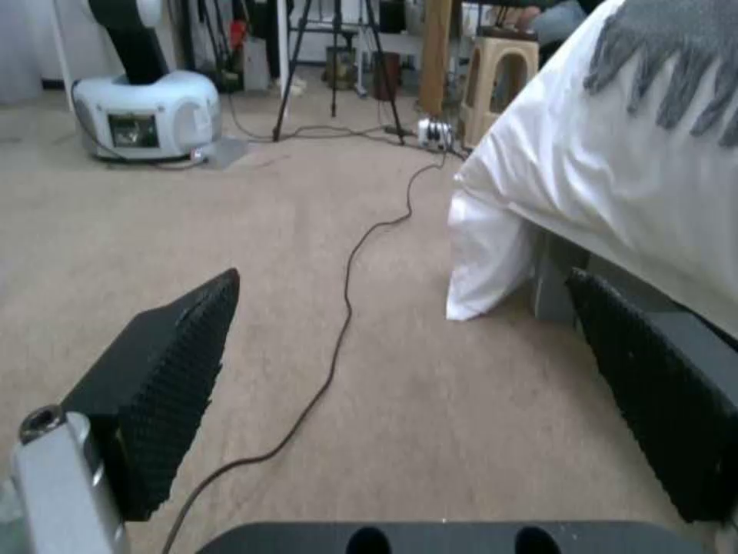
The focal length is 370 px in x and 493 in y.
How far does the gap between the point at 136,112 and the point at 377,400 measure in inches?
48.15

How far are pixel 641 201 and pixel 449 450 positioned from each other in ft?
1.363

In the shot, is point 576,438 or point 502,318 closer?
point 576,438

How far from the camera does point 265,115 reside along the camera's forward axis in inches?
81.44

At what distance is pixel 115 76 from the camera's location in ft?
4.514

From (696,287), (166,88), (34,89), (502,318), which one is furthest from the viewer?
(34,89)

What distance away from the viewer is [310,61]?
320.4 cm

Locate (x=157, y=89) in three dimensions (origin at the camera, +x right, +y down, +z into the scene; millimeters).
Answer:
(-781, -507, 1351)

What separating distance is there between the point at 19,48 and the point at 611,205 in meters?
2.572

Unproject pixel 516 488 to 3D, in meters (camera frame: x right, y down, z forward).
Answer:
(0.217, 0.243, 0.573)

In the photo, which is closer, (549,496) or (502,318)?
(549,496)

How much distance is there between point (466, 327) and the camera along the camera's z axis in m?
0.852

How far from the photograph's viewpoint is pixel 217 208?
120.7 centimetres

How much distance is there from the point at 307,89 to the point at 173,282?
2.032 m

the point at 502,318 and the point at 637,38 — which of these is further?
the point at 502,318

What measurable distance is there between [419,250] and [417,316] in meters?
0.261

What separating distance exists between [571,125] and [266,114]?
5.816 ft

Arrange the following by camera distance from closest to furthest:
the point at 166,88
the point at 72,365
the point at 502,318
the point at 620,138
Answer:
the point at 620,138 → the point at 72,365 → the point at 502,318 → the point at 166,88

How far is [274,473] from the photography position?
1.860 ft

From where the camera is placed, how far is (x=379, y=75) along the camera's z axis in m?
2.511

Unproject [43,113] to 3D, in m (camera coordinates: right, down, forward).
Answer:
(-1.607, -0.594, 1.810)

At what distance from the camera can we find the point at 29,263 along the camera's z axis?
904mm

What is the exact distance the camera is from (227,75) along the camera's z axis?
2.420 m
